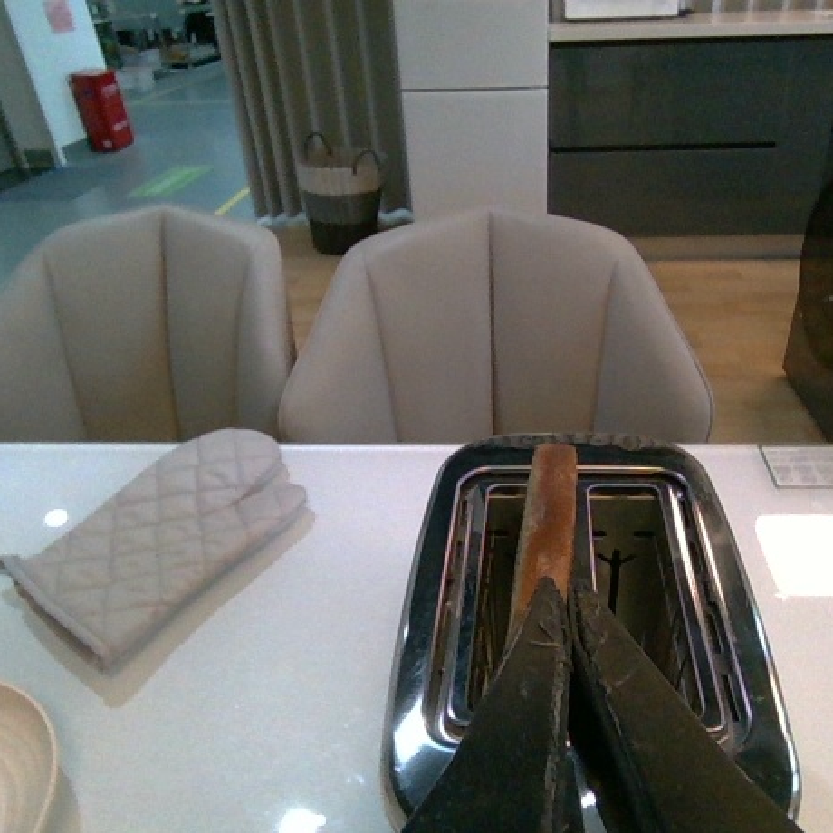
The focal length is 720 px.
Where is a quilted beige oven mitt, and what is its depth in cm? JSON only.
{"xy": [151, 533], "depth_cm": 59.8}
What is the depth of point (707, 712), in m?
0.267
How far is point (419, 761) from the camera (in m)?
0.253
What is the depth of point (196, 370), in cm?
95.0
